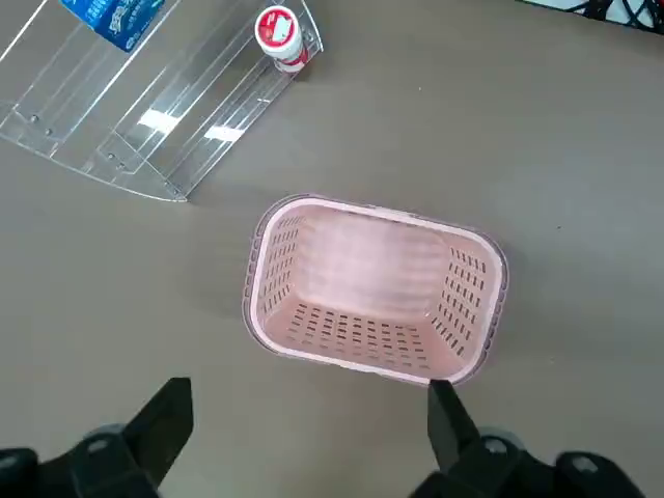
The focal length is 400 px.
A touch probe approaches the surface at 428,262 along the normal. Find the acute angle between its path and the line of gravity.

approximately 4°

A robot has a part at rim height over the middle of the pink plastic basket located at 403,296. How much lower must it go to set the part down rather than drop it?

approximately 17.2 cm

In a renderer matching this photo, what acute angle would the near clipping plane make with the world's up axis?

approximately 81°

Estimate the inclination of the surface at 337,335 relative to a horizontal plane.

approximately 86°

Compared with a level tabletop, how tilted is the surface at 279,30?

approximately 6°

